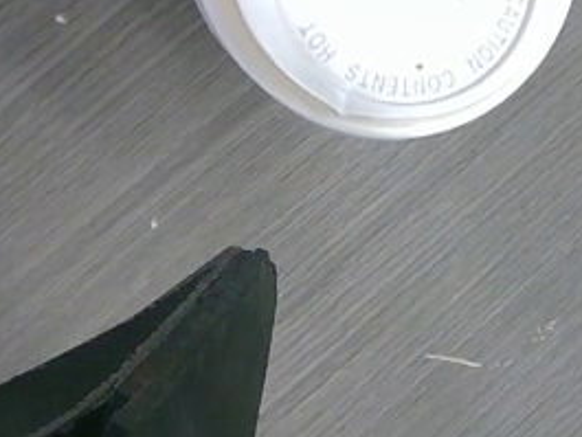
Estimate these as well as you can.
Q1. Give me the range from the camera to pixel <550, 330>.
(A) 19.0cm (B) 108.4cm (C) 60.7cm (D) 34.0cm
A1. (D) 34.0cm

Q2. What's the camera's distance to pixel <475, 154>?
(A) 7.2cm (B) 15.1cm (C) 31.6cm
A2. (C) 31.6cm

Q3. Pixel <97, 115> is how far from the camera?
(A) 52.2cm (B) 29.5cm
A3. (B) 29.5cm

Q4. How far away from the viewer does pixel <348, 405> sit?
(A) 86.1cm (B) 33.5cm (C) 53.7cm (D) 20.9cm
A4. (B) 33.5cm

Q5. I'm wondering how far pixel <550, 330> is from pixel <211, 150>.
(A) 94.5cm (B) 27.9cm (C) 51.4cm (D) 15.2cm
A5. (D) 15.2cm

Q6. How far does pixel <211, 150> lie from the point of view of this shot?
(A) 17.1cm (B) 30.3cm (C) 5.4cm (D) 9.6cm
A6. (B) 30.3cm

